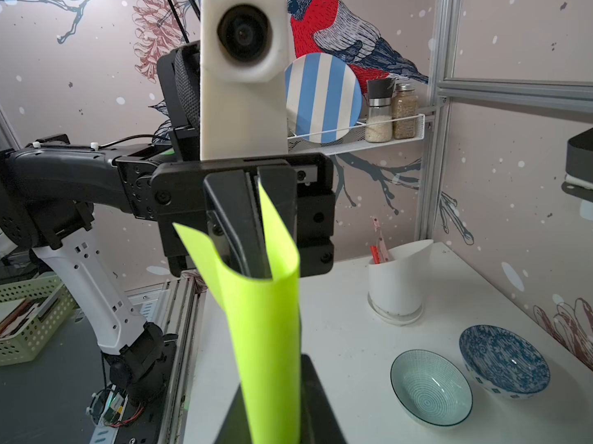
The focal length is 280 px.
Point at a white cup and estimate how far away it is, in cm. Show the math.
Location: (397, 276)
Endpoints: (368, 275), (424, 283)
Apparent size = √((424 - 368)² + (283 - 275)²) = 57 px
Real size ≈ 11.0 cm
Distance from the camera = focal length · real size / apparent size = 280 · 11.0 / 57 = 54.0 cm
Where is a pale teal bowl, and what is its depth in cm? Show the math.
Location: (430, 387)
Endpoints: (408, 410), (453, 365)
Apparent size = √((453 - 408)² + (410 - 365)²) = 64 px
Real size ≈ 10.3 cm
Distance from the camera = focal length · real size / apparent size = 280 · 10.3 / 64 = 45.1 cm
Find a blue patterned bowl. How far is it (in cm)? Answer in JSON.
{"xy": [507, 365], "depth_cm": 48.0}
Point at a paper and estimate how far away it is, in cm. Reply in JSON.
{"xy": [277, 384], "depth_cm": 5.5}
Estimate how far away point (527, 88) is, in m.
0.48
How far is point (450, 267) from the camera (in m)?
0.72
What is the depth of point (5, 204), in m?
0.33
